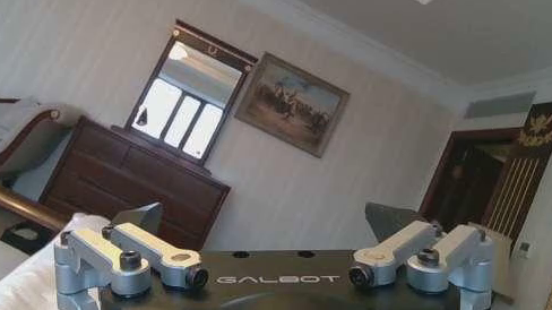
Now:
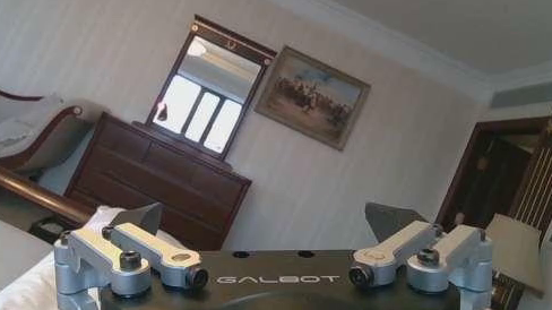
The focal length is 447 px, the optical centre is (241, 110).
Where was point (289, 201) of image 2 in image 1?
[267, 208]
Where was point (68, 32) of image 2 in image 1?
[47, 33]
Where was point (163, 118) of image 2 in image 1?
[142, 122]
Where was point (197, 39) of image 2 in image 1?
[178, 43]
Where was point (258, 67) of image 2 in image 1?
[239, 73]
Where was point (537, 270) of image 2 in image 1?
[508, 278]
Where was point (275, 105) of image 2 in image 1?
[255, 112]
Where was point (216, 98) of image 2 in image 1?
[197, 103]
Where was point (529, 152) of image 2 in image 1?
[502, 161]
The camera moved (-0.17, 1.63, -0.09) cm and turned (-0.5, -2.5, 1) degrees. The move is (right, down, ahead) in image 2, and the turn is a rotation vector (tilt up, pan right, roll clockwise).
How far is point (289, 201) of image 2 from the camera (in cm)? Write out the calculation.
Match in image 1: (267, 208)
Lens distortion: small
Corrected for the turn = (267, 208) rotated by (0.5, 2.5, -1) degrees = (288, 204)
Shift in y = 204 − 201 = 3 px, too small to triangulate
Estimated depth ≈ 361.6 cm
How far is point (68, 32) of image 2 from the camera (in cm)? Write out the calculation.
Match in image 1: (47, 33)
Lens distortion: small
Corrected for the turn = (47, 33) rotated by (0.5, 2.5, -1) degrees = (68, 34)
Shift in y = 34 − 32 = 2 px, too small to triangulate
Estimated depth ≈ 361.5 cm
